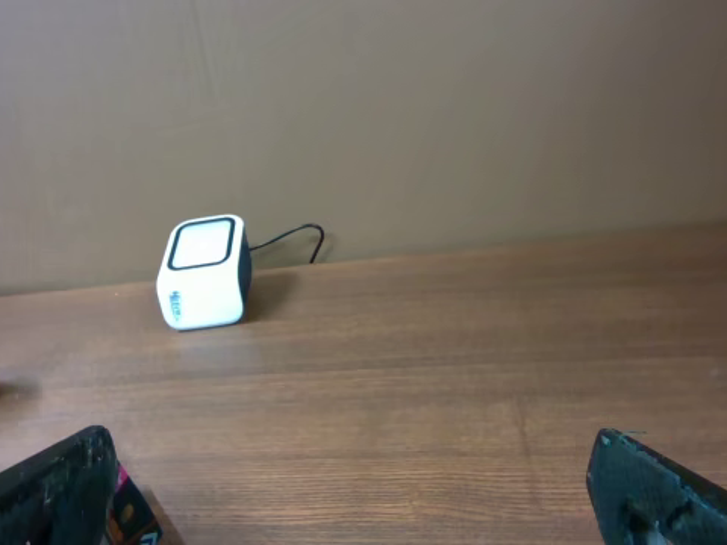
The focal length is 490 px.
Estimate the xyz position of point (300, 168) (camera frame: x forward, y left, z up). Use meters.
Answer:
(0.610, 0.078, 0.129)

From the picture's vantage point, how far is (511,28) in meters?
0.529

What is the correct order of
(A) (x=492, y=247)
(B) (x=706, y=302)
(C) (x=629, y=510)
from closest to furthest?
(C) (x=629, y=510), (B) (x=706, y=302), (A) (x=492, y=247)

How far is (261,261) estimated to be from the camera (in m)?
0.666

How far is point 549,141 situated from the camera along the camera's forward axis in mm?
577

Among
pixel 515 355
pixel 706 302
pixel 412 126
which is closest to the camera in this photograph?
pixel 515 355

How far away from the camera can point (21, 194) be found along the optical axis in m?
0.647

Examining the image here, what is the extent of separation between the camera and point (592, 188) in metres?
0.597

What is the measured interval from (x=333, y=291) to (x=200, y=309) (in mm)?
149

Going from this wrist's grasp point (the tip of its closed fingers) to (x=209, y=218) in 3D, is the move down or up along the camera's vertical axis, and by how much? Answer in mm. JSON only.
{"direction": "up", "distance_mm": 99}

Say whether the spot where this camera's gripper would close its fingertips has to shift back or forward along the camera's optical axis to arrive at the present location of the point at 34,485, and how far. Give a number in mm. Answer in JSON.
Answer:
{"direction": "back", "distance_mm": 24}

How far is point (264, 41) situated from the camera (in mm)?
551

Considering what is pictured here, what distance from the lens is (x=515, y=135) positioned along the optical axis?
577mm

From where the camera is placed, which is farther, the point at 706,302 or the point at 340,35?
the point at 340,35

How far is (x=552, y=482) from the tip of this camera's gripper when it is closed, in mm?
257

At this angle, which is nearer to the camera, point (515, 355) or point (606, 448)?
point (606, 448)

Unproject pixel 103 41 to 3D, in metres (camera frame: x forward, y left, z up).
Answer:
(0.561, 0.303, 0.270)

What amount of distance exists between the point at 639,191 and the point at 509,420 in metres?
0.389

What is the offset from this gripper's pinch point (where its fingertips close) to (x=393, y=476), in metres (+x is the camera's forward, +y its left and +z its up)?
(0.228, -0.022, -0.099)

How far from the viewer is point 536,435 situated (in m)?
0.338

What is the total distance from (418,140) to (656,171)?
0.928 feet

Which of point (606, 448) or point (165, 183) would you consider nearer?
point (606, 448)

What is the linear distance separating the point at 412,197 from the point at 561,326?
25.0 centimetres

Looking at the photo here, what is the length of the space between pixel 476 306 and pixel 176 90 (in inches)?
16.90

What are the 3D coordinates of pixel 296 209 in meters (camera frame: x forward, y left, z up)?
(0.632, 0.087, 0.081)

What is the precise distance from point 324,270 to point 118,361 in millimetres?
257

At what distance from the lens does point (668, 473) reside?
7.4 cm
